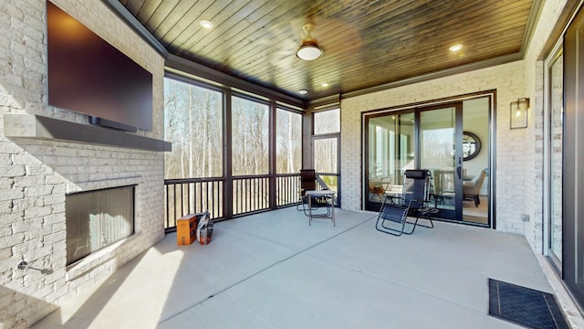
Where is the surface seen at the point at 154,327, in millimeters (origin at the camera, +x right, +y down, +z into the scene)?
(-989, 1173, 1628)

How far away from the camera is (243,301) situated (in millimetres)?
1944

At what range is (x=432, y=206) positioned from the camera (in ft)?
15.2

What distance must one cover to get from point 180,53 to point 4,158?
9.23 ft

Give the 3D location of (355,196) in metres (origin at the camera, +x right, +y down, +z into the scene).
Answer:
(1.56, 0.80, 5.57)

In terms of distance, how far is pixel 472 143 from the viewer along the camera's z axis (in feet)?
19.7

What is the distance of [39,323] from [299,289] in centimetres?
198

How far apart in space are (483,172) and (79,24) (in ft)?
24.0

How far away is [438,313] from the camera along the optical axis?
1785 millimetres

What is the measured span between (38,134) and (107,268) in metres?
1.54

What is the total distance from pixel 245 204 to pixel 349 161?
8.91ft

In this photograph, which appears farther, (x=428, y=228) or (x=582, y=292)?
(x=428, y=228)

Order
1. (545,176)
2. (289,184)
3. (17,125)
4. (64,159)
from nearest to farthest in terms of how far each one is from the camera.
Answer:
(17,125) < (64,159) < (545,176) < (289,184)

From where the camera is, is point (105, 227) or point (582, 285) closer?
point (582, 285)

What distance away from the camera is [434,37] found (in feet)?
10.4

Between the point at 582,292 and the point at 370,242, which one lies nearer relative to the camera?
the point at 582,292

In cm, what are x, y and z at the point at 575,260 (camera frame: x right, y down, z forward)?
(234, 79, 187)

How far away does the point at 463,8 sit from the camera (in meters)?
2.57

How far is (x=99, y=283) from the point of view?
221 centimetres

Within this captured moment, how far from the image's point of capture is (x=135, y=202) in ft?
9.72

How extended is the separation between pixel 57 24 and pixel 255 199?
13.8 feet

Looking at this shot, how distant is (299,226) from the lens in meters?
4.20

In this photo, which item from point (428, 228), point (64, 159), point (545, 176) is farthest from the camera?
point (428, 228)
